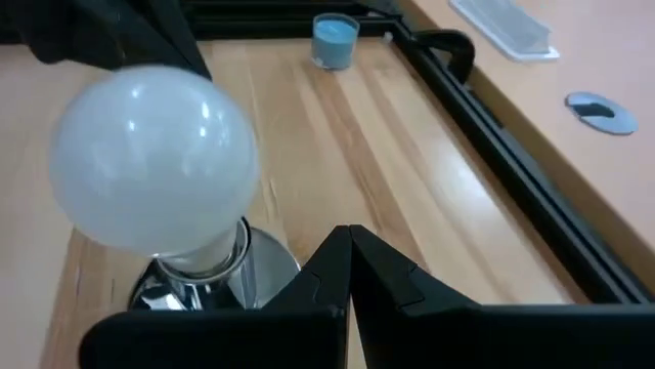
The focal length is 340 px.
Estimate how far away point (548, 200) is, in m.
0.27
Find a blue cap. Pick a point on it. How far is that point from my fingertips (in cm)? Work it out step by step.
Where the fingertips would meet: at (357, 239), depth ≈ 10.9 cm
Blue cap: at (334, 39), depth ≈ 35.6 cm
Forward = object depth - fingertip depth = 35.6 - 10.9 = 24.7 cm
Right of the fingertips ≈ -0.1 cm
Down from the fingertips ≈ -17.1 cm
Distance = sqrt(forward^2 + right^2 + down^2) = sqrt(24.7^2 + (-0.1)^2 + (-17.1)^2) = 30.0 cm
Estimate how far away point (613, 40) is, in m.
0.51
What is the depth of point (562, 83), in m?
0.40
